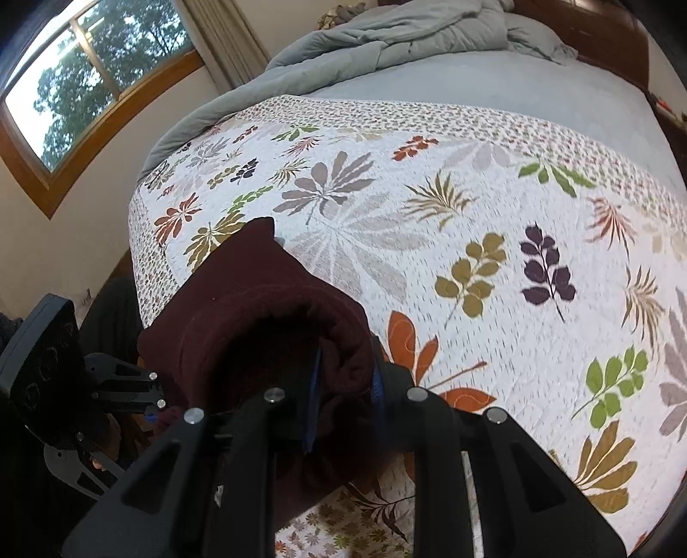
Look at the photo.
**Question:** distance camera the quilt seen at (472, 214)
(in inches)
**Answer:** 11.3

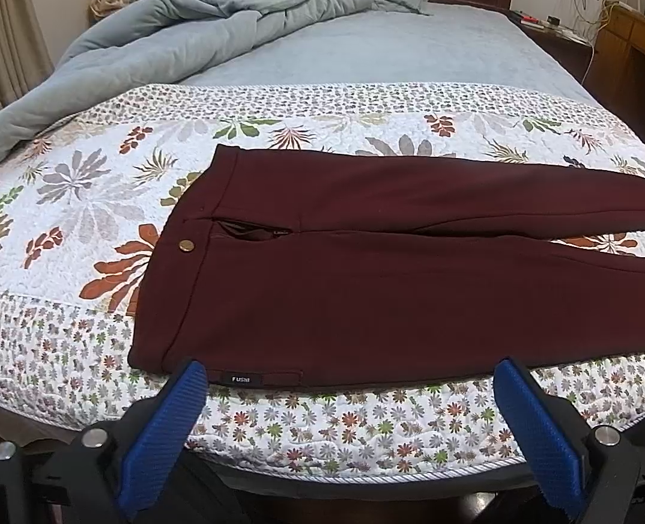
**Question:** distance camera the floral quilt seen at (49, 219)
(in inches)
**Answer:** 18.7

